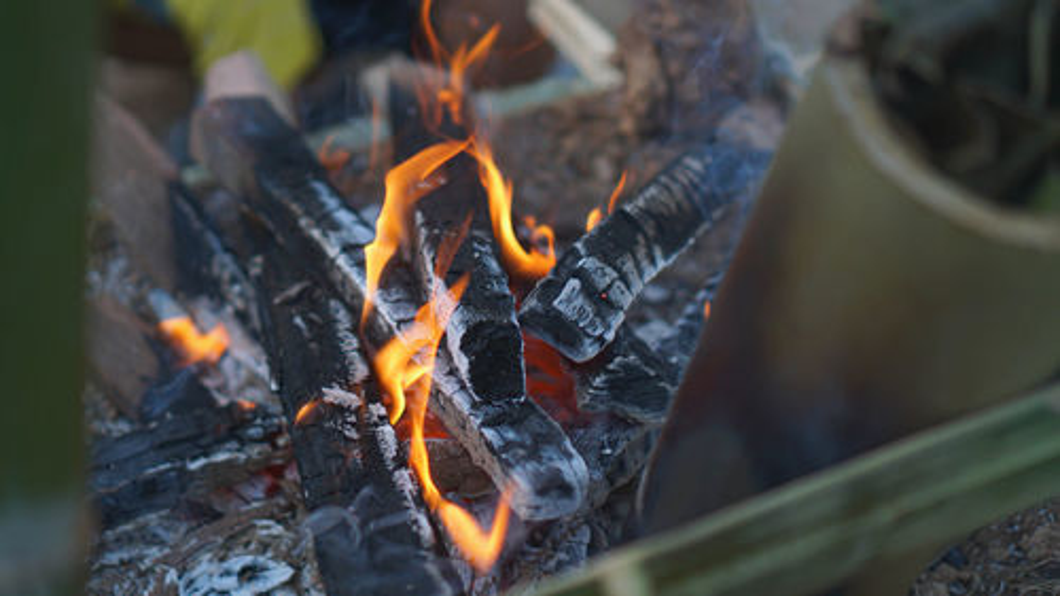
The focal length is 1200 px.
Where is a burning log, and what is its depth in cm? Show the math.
Location: (340, 261)
Endpoints: (213, 104), (573, 507)
Size in pixels = sqrt((573 - 213)**2 + (507 - 104)**2) = 540 px
True size ~ 36.5 cm
Depth = focal length * true size / size in pixels = 1200 * 36.5 / 540 = 81.1 cm
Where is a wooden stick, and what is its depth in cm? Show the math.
Location: (637, 247)
Endpoints: (537, 336), (749, 149)
Size in pixels = sqrt((749 - 537)**2 + (336 - 149)**2) = 283 px
True size ~ 18.5 cm
Depth = focal length * true size / size in pixels = 1200 * 18.5 / 283 = 78.4 cm
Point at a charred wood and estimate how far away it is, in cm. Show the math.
Location: (344, 446)
Endpoints: (276, 247), (399, 590)
Size in pixels = sqrt((399 - 276)**2 + (590 - 247)**2) = 364 px
True size ~ 21.1 cm
Depth = focal length * true size / size in pixels = 1200 * 21.1 / 364 = 69.6 cm
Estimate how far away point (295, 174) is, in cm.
86.4
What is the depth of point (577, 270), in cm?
74.9
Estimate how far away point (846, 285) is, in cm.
53.9
